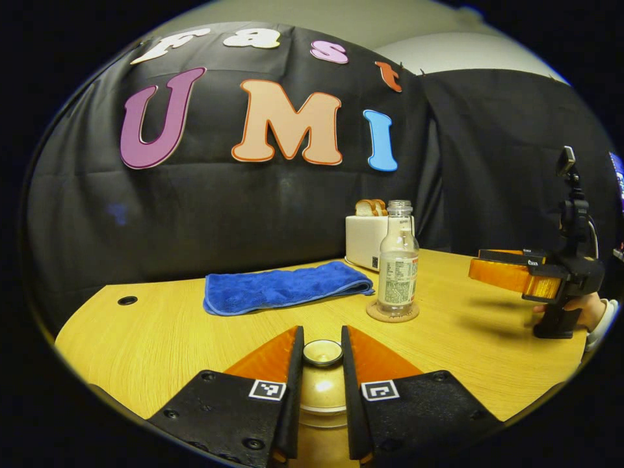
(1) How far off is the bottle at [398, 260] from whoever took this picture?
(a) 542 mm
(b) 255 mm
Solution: b
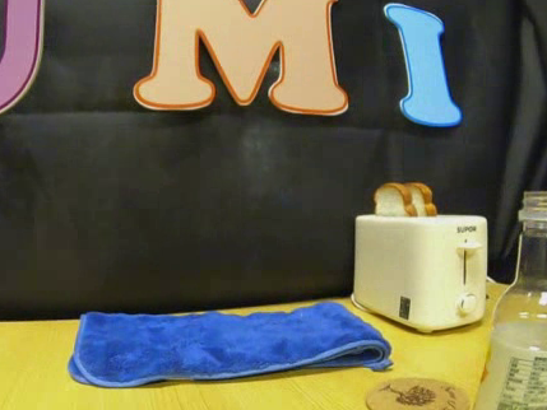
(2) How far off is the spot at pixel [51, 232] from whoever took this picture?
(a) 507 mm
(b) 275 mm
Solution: a
